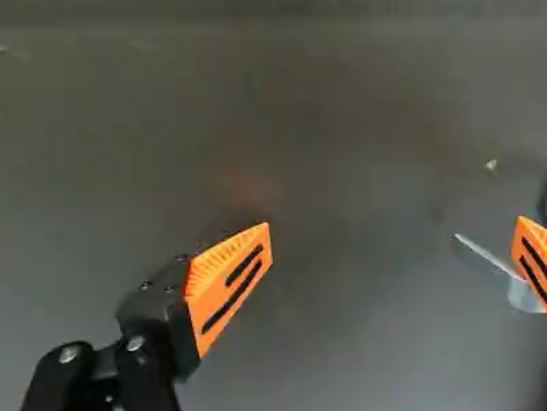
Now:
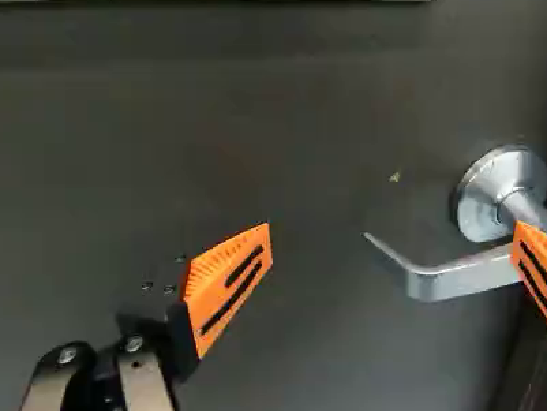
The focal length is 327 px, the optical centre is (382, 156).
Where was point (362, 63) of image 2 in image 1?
[476, 30]
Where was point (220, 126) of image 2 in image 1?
[316, 98]
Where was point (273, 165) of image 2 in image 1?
[366, 146]
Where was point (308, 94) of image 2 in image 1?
[414, 65]
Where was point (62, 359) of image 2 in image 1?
on the gripper
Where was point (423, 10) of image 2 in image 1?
out of view
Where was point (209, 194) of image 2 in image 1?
[296, 175]
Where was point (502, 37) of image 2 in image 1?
out of view
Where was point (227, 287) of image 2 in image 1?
on the gripper
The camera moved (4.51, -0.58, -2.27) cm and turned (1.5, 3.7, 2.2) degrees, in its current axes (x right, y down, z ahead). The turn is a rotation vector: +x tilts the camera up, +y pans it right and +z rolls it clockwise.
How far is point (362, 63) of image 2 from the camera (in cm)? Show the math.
In image 1: (476, 30)
Lens distortion: small
With the camera's turn undone = (476, 30) rotated by (-1.5, -3.7, -2.2) degrees = (448, 39)
Disparity in x = 448 - 362 = 86 px
Pixels from centre = 448 - 382 = 66 px
Depth = (focal length * move right - pixels from centre * move ahead) / disparity = (327 * 4.51 - 66 * (-2.27)) / 86 = (1474.77 - (-149.82)) / 86 = 1624.59 / 86 = 18.9 cm
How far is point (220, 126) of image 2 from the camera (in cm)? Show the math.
In image 1: (316, 98)
Lens distortion: small
With the camera's turn undone = (316, 98) rotated by (-1.5, -3.7, -2.2) degrees = (292, 109)
Disparity in x = 292 - 220 = 72 px
Pixels from centre = 292 - 382 = -90 px
Depth = (focal length * move right - pixels from centre * move ahead) / disparity = (327 * 4.51 - (-90) * (-2.27)) / 72 = (1474.77 - 204.3) / 72 = 1270.47 / 72 = 17.6 cm
